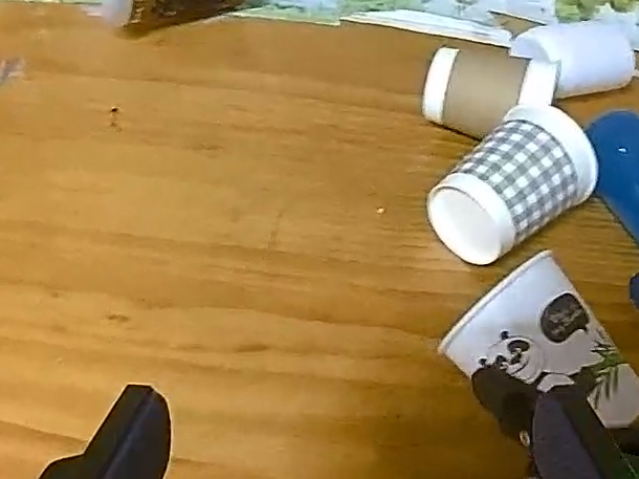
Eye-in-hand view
Is the paper cup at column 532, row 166 less than 40mm wide? -> No
Tell me: right or left, which way does the paper cup have to move to be centred across the width of the photo? -> Left
